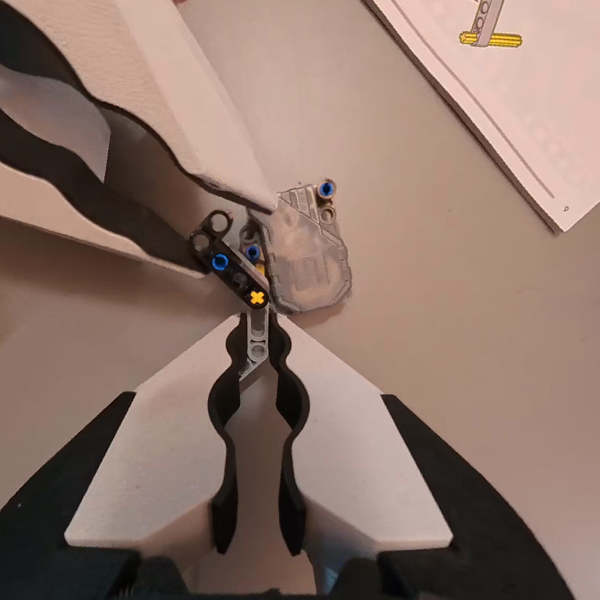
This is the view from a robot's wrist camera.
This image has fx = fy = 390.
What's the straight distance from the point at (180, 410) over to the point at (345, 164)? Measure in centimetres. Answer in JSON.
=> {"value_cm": 13.3}
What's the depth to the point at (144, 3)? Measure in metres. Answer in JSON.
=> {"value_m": 0.081}
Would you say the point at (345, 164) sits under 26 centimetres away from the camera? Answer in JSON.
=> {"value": true}
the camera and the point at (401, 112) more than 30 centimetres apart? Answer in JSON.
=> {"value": false}
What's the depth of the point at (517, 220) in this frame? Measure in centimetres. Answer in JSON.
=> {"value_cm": 18.8}
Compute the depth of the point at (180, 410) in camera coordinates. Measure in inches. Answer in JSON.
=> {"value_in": 3.3}
